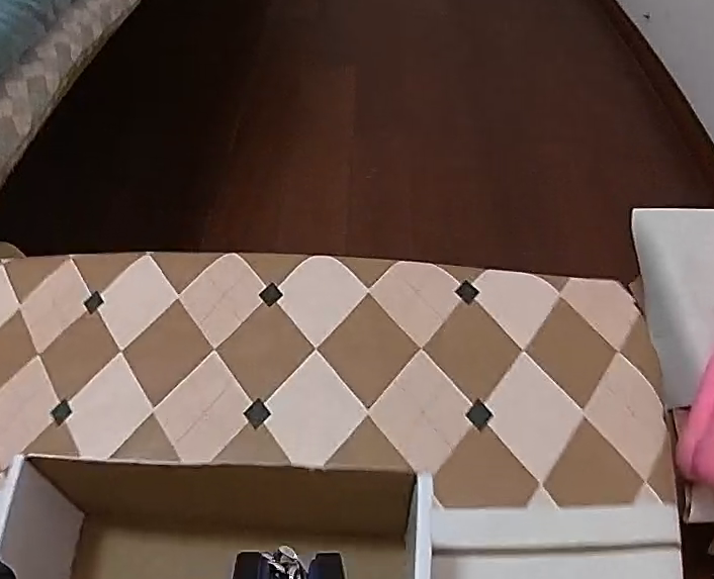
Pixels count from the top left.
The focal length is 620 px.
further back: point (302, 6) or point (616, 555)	point (302, 6)
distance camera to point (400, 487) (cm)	24
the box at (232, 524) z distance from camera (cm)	28
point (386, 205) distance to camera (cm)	113
